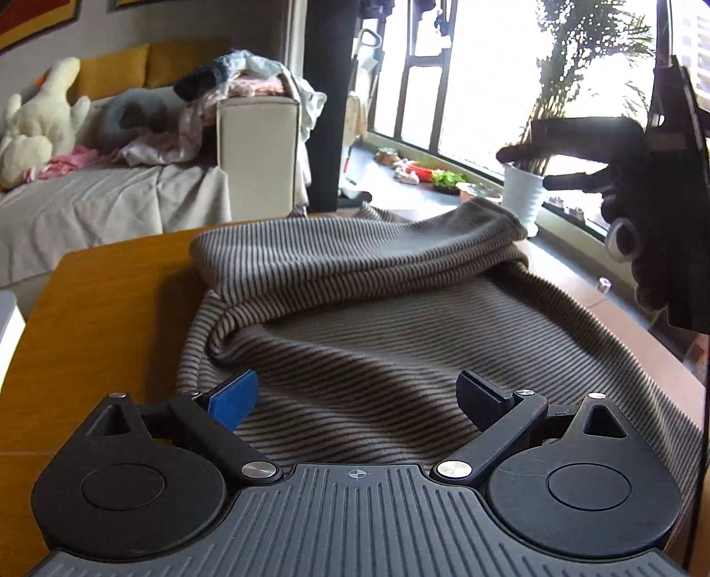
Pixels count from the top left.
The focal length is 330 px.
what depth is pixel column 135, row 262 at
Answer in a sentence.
Pixel column 135, row 262 sits about 0.28 m away.
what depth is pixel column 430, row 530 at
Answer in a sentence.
Pixel column 430, row 530 sits about 0.05 m away.
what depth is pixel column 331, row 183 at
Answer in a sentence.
Pixel column 331, row 183 sits about 1.63 m away.
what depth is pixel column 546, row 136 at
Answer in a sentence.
Pixel column 546, row 136 sits about 0.19 m away.
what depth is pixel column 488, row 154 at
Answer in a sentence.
Pixel column 488, row 154 sits about 2.46 m away.
